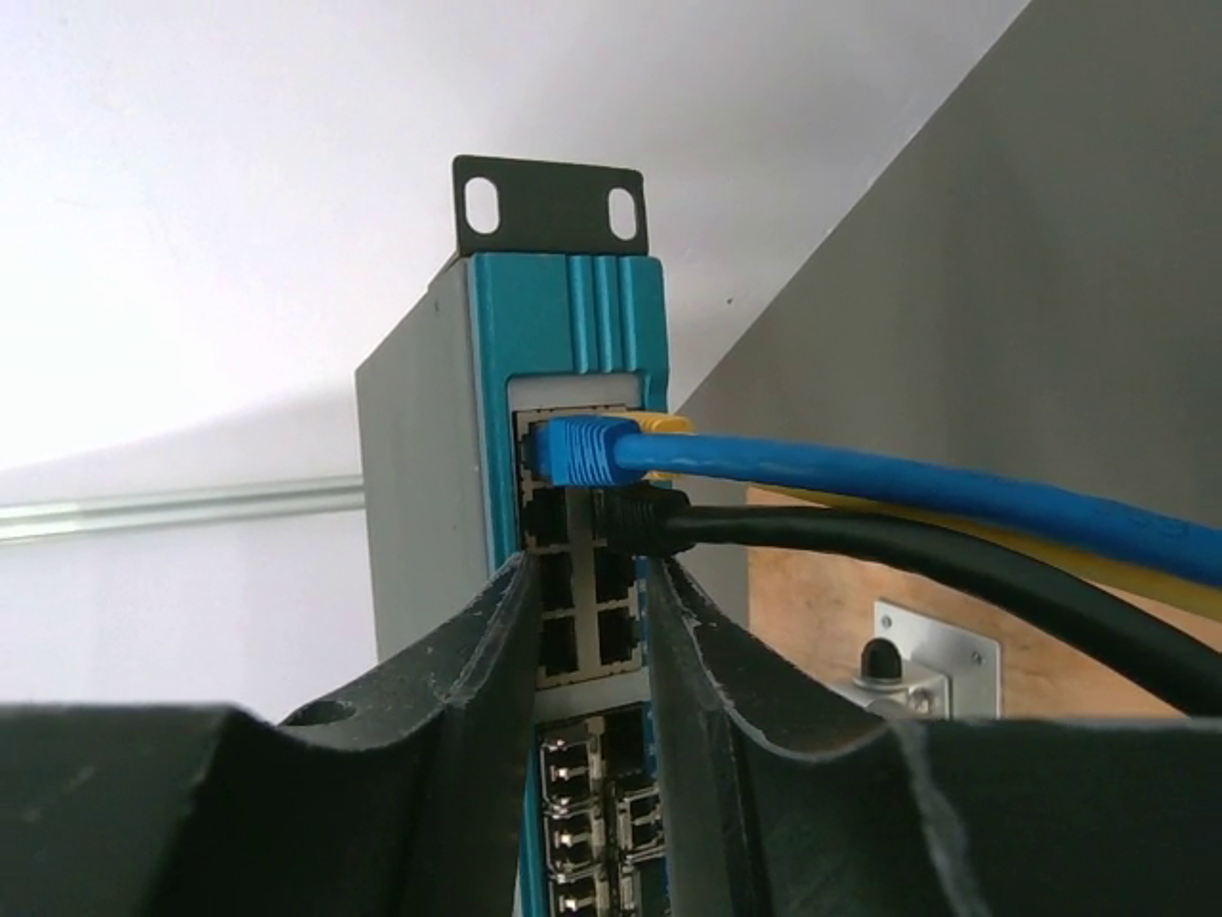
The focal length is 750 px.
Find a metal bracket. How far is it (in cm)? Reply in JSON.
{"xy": [554, 205], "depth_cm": 16.0}
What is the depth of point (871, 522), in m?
0.095
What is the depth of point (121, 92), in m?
0.314
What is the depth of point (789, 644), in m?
0.587
